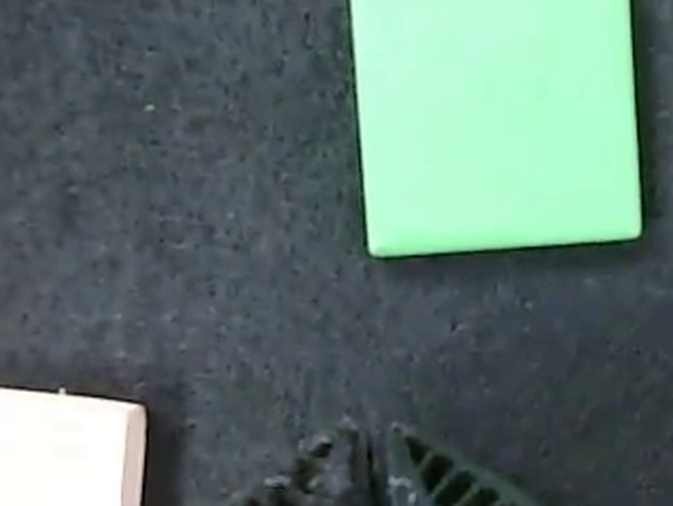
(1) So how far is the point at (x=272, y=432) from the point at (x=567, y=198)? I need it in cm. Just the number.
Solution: 5.2
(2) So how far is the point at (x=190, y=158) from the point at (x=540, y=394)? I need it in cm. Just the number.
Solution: 5.9
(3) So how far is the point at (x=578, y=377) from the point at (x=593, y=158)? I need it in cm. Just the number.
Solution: 3.1
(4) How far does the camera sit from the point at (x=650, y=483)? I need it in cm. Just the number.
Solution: 13.0
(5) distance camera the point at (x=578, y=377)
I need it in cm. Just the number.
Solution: 13.1
